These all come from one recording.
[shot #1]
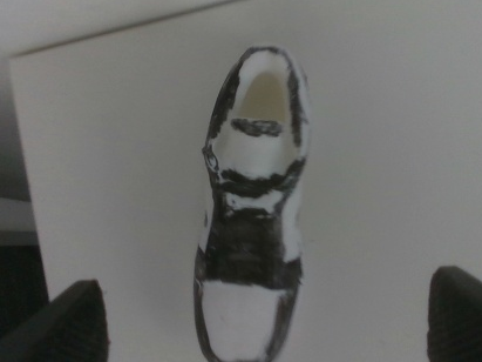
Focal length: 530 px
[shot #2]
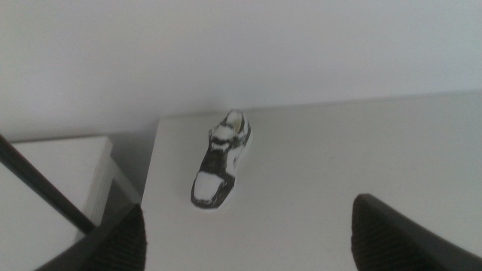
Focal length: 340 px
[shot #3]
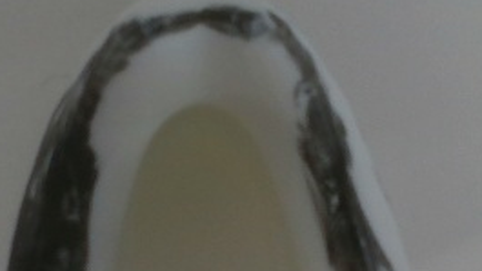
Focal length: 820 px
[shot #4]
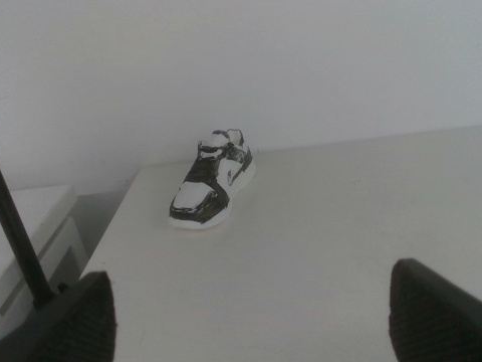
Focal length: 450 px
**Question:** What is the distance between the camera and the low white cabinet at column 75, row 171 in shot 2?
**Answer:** approximately 0.583 m

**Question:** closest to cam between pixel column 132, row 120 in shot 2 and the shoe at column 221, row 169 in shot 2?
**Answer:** the shoe at column 221, row 169 in shot 2

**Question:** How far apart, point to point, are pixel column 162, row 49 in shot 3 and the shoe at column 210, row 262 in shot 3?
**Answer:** approximately 0.033 m

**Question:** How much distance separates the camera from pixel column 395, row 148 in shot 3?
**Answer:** approximately 0.164 m

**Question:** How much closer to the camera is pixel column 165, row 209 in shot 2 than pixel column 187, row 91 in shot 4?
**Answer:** 0.118 m

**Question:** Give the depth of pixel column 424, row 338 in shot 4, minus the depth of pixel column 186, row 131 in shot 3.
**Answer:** -0.030 m

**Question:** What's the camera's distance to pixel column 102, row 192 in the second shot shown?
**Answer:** approximately 0.584 m

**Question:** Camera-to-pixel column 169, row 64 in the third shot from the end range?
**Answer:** approximately 0.538 m

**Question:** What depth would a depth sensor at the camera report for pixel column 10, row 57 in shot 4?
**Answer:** approximately 0.612 m

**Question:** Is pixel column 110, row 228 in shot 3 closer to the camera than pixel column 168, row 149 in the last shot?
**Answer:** yep

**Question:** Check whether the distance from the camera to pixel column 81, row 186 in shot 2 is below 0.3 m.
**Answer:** nope

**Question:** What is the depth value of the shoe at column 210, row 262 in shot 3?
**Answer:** approximately 0.126 m

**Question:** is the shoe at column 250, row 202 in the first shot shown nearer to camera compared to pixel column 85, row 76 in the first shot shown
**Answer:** yep

